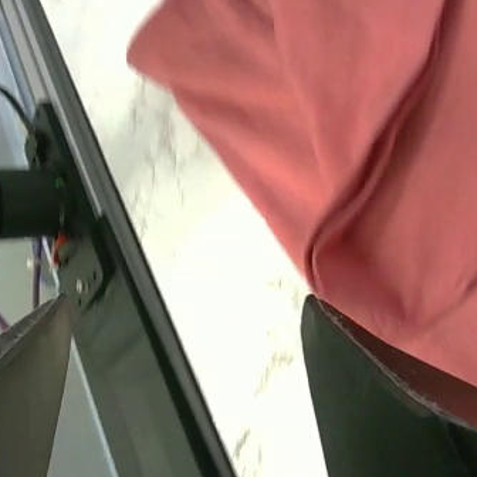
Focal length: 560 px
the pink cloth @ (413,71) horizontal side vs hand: Right.
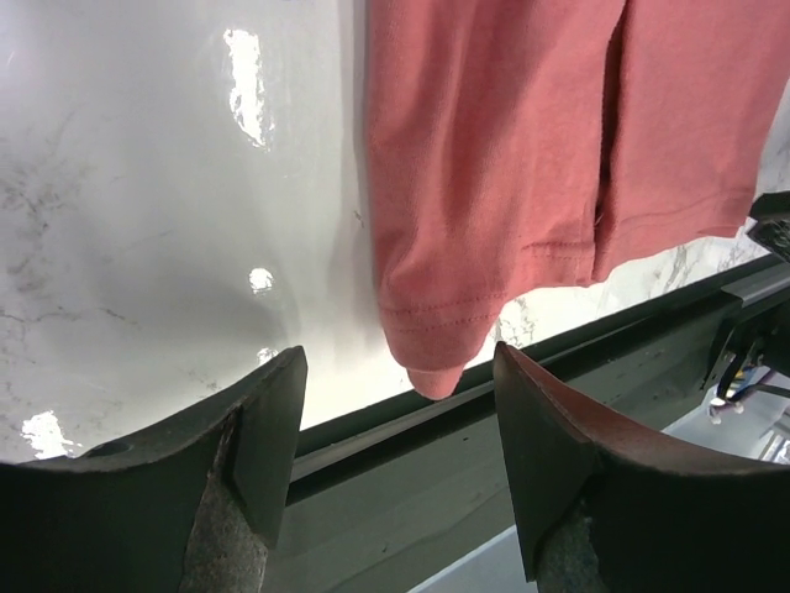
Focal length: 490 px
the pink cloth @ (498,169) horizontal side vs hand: Right.
